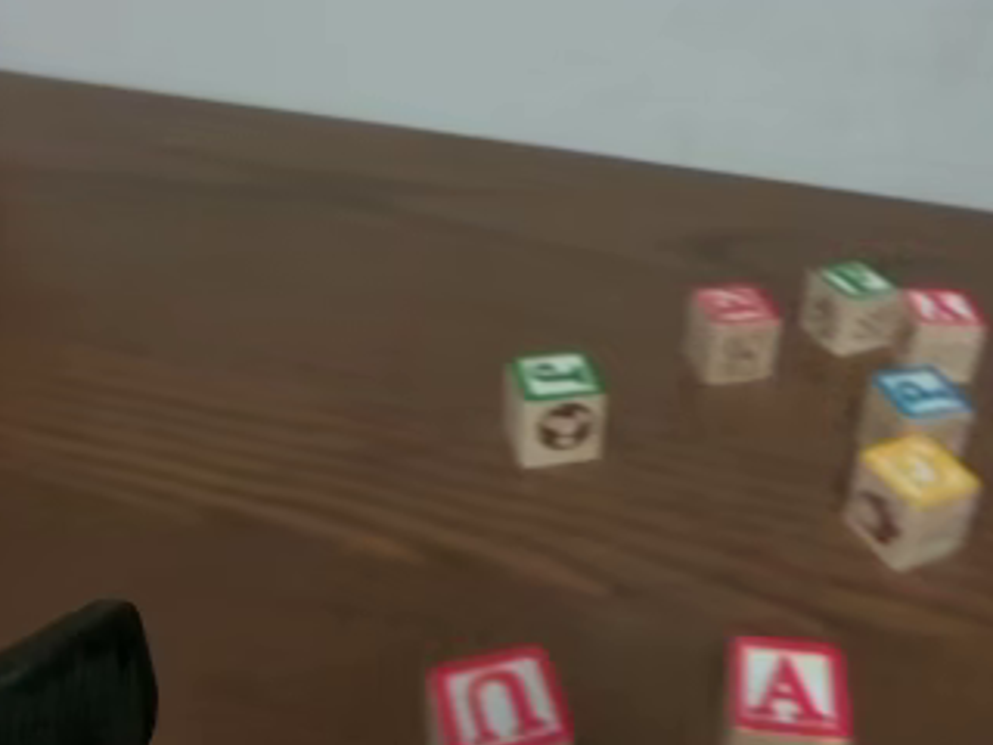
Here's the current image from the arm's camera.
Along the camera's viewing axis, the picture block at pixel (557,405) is 14 inches out.
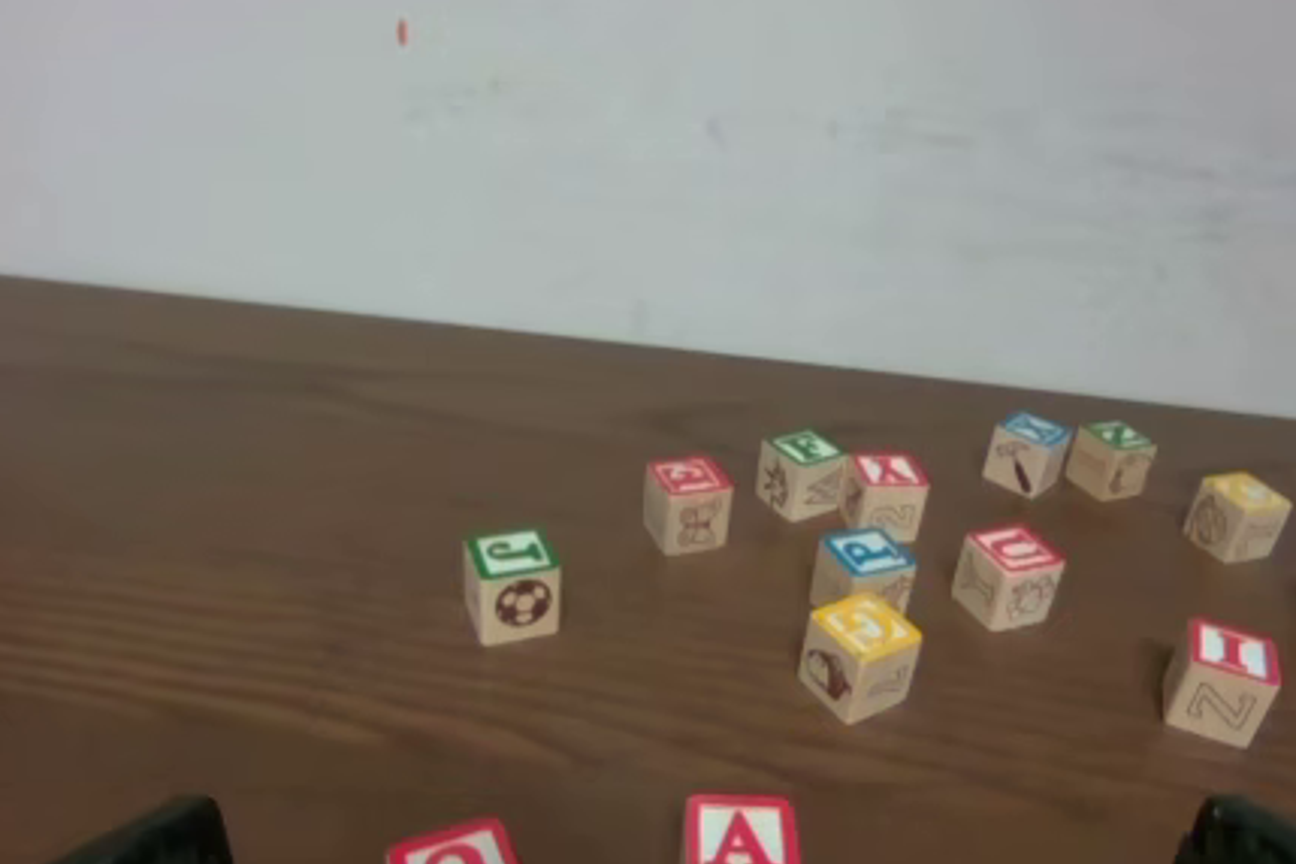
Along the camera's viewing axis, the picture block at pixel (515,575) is 14 inches out.
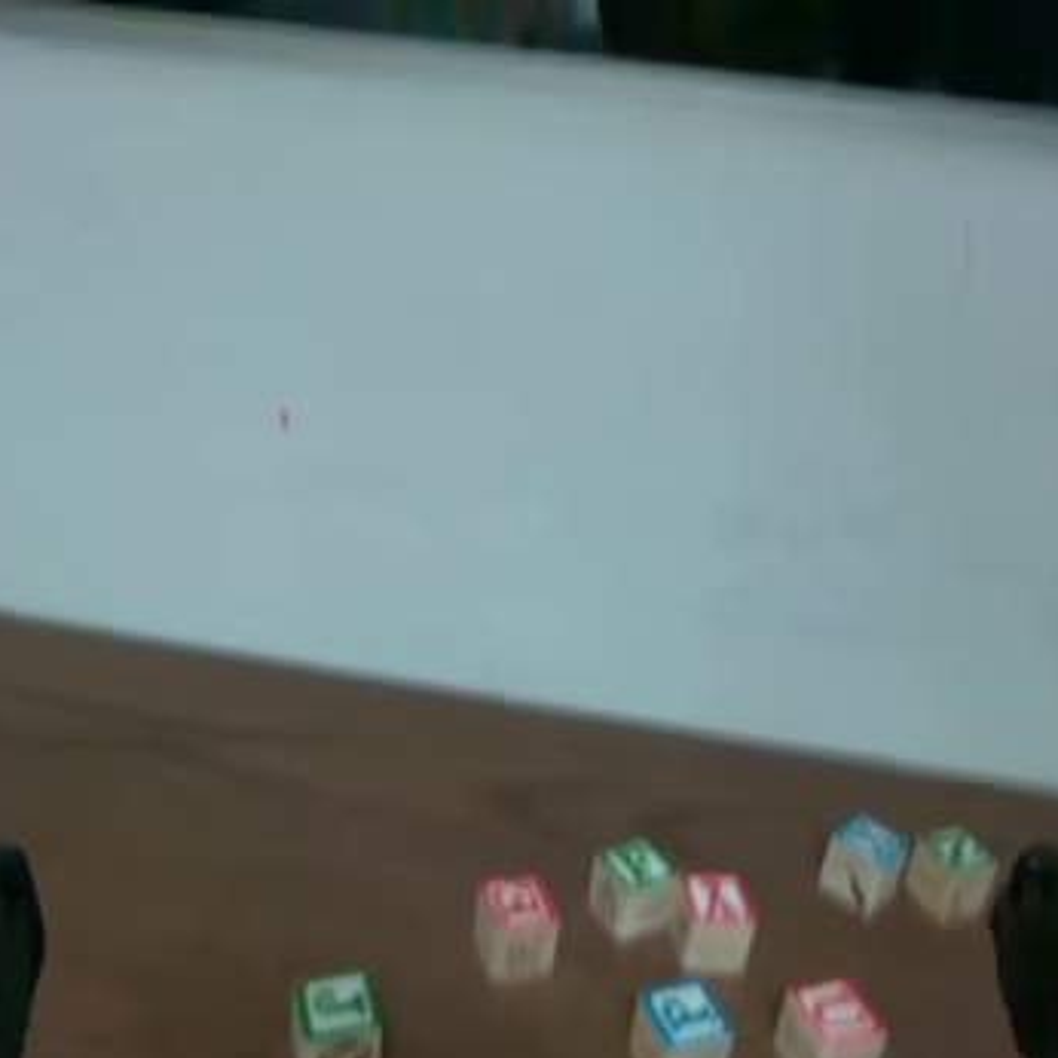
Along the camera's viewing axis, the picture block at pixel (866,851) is 20 inches out.
